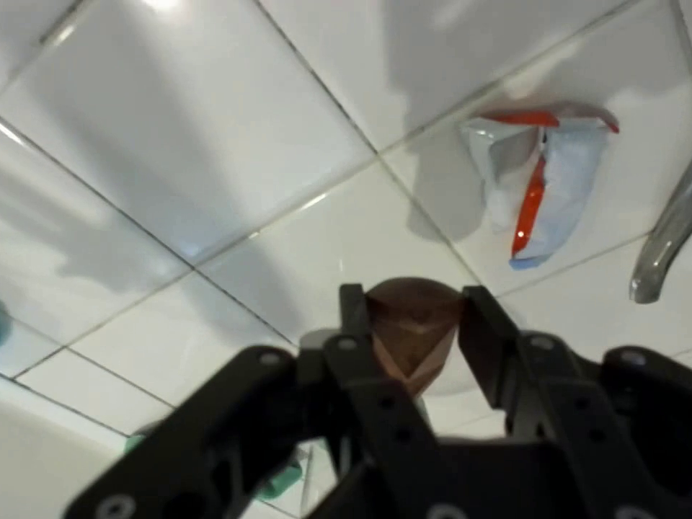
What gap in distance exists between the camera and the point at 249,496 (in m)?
0.106

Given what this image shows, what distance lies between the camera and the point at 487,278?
274 mm

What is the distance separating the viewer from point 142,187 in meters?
0.225

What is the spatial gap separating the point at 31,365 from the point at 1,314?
0.163 ft

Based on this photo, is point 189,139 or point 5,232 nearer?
point 189,139

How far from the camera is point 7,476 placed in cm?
41.6

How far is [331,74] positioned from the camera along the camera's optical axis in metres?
0.194

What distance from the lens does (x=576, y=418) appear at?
95mm

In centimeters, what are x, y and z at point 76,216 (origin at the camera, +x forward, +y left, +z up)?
(23.4, 12.2, 2.0)

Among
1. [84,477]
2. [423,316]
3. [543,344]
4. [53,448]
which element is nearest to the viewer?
[543,344]

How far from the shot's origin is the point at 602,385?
12.0 centimetres

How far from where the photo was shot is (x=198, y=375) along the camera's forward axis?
32.7 centimetres

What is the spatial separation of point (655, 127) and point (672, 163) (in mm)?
22

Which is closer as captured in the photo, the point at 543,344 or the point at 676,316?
the point at 543,344

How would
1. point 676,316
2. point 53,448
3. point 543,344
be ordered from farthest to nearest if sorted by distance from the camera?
point 53,448 > point 676,316 > point 543,344

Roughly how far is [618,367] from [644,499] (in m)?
0.051

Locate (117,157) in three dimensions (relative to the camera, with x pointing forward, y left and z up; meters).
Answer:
(0.214, 0.095, 0.042)

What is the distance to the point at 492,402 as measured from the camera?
0.475 ft

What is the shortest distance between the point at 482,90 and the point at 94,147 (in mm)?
155

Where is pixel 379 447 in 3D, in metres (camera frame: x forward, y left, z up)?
(0.086, -0.005, -0.030)

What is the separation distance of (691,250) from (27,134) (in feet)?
0.990

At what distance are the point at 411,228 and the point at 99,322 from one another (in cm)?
18.0

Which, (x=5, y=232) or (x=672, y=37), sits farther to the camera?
(x=5, y=232)
